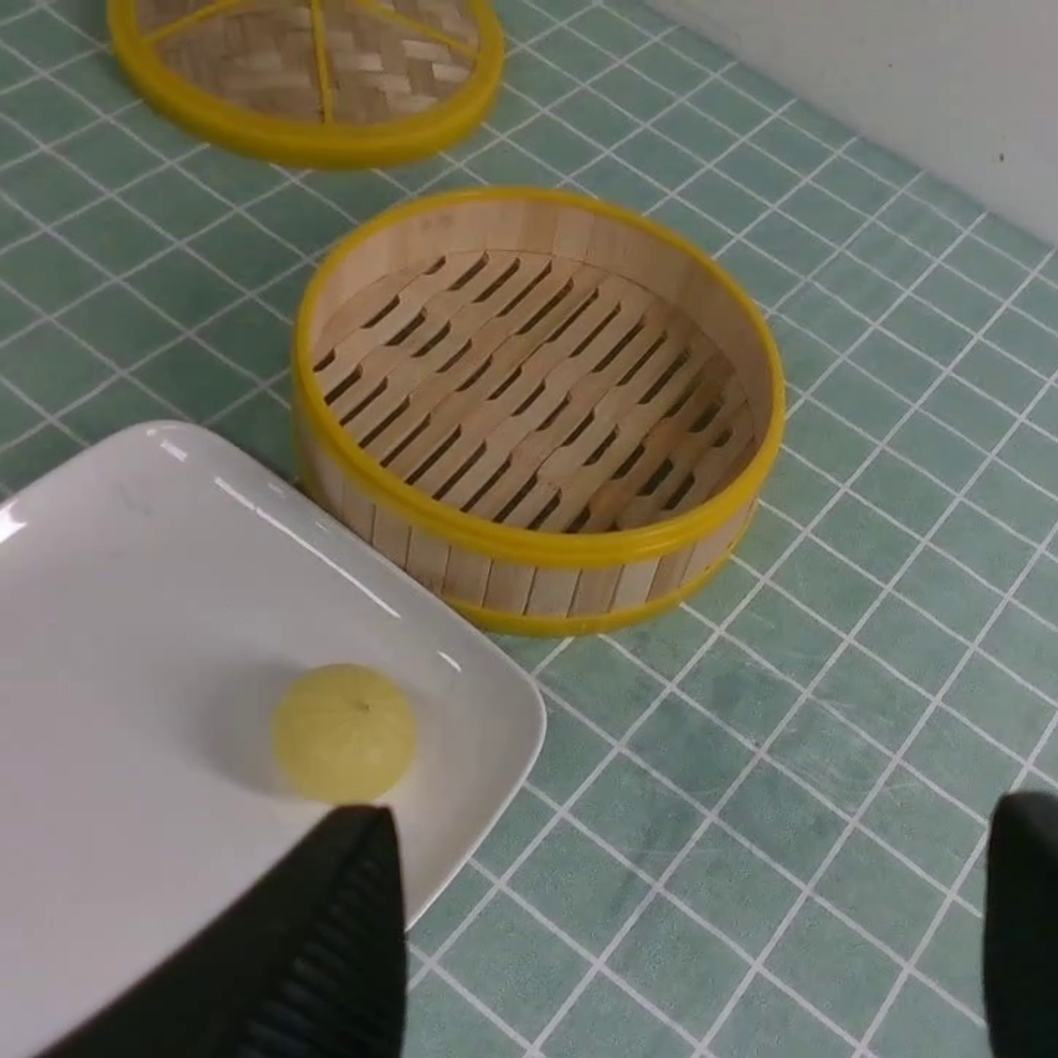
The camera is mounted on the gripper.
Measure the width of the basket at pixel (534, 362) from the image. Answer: Something like 0.227 metres.
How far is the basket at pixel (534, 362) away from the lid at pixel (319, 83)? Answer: About 0.231 metres, straight-line.
